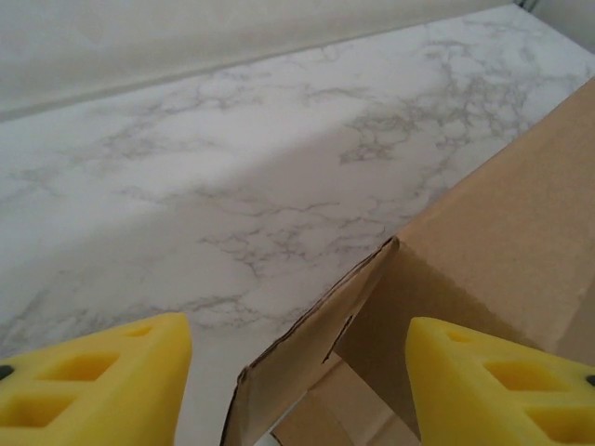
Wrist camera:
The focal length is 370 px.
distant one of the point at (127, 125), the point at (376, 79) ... point at (376, 79)
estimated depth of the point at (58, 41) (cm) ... 31
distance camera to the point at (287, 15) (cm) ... 43
